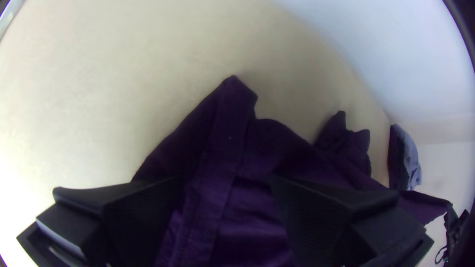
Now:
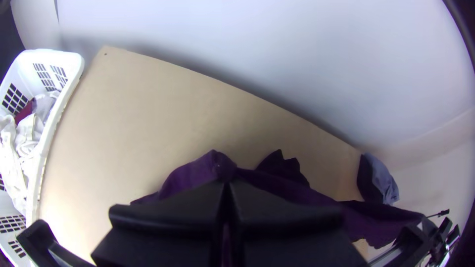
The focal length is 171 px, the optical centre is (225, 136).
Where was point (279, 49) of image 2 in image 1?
out of view
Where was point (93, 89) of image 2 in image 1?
out of view
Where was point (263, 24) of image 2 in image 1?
out of view
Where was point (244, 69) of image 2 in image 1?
out of view
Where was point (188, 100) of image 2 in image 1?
out of view
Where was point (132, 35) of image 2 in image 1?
out of view
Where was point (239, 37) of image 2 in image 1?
out of view
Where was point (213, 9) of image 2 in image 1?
out of view
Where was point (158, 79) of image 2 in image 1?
out of view
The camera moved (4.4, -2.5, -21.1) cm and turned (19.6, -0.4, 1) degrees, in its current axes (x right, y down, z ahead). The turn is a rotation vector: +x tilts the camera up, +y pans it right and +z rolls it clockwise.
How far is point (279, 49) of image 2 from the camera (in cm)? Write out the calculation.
Match in image 1: out of view, so can't triangulate
Estimated depth ≈ 39.3 cm
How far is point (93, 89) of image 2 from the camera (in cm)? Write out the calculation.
Match in image 1: out of view, so can't triangulate
Estimated depth ≈ 26.5 cm
